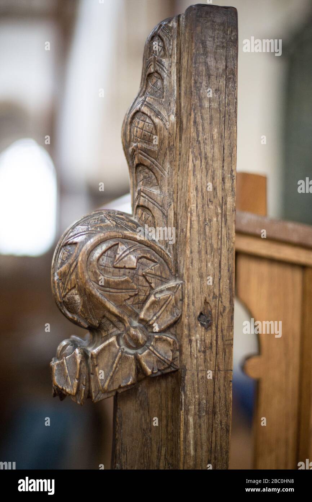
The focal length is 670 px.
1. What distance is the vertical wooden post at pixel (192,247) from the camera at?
approx. 69 cm
